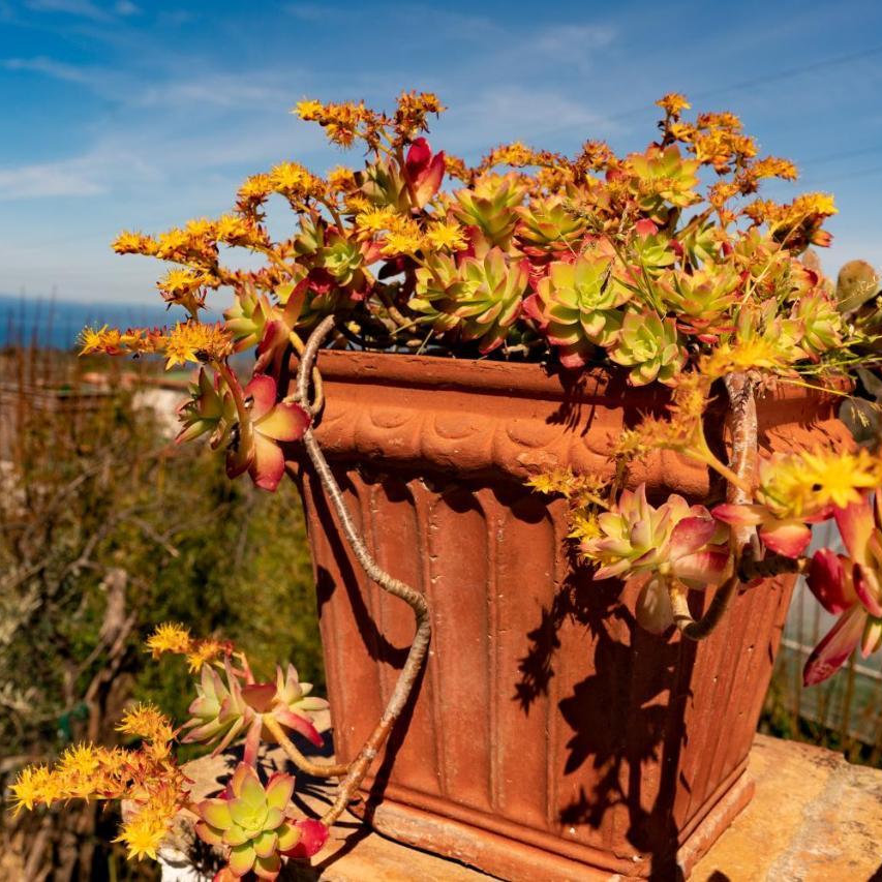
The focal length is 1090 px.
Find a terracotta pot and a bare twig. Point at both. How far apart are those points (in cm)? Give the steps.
Terracotta pot: pixel (526, 626), depth ≈ 59.3 cm
Bare twig: pixel (377, 578), depth ≈ 59.4 cm
Gap in the image plane ≈ 8.5 cm
Depth gap = 59.4 - 59.3 = 0.1 cm
Distance = sqrt(gap in the image plane^2 + depth gap^2) = sqrt(8.5^2 + 0.1^2) = 8.5 cm
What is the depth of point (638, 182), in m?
0.635
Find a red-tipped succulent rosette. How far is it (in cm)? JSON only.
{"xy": [264, 433], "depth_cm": 57.5}
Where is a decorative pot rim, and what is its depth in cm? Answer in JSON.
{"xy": [523, 377], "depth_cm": 57.0}
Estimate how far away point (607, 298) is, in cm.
53.7
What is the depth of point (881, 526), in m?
0.397
